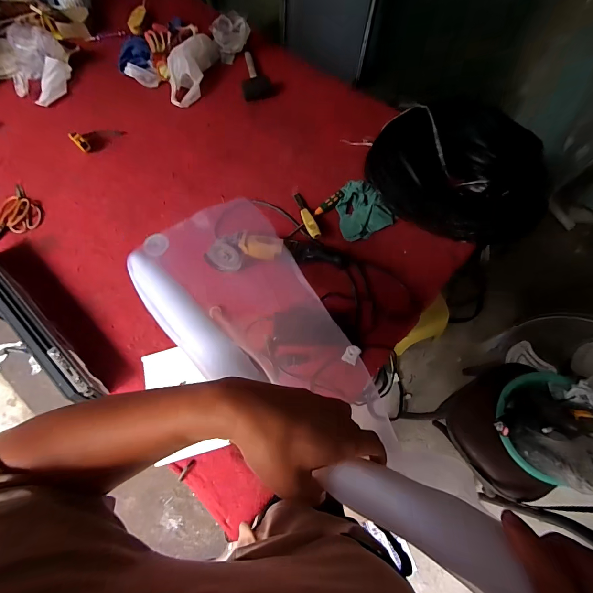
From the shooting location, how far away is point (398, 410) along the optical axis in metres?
1.441

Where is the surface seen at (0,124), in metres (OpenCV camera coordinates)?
(-1.040, -0.596, 1.134)

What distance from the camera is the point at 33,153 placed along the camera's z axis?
105.3 cm

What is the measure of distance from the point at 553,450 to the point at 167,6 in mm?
2154

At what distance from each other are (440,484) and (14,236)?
5.804 feet

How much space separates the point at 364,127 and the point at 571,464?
1.179 m

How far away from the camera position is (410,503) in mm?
283

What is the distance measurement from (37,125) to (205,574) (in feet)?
4.755

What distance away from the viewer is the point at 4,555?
195 mm

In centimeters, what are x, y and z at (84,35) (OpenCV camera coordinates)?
(-84.2, -102.8, 130.4)

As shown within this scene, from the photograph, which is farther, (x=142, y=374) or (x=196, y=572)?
(x=142, y=374)

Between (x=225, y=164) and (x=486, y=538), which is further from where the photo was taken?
(x=225, y=164)

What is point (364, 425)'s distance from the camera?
4.719 feet

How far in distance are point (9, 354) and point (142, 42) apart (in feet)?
5.208

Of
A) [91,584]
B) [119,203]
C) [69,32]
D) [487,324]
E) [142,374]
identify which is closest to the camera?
[91,584]

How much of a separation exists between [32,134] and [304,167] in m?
0.943

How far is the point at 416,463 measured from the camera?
136.1 centimetres

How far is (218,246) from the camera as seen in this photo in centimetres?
83.1

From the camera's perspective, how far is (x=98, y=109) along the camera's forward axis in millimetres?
1142

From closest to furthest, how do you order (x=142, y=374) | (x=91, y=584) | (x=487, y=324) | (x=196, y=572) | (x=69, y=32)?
(x=91, y=584)
(x=196, y=572)
(x=142, y=374)
(x=69, y=32)
(x=487, y=324)

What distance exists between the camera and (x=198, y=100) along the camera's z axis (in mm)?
1143

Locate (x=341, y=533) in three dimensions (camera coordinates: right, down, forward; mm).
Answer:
(74, 385, 488)

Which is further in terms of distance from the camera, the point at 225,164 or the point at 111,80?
the point at 111,80
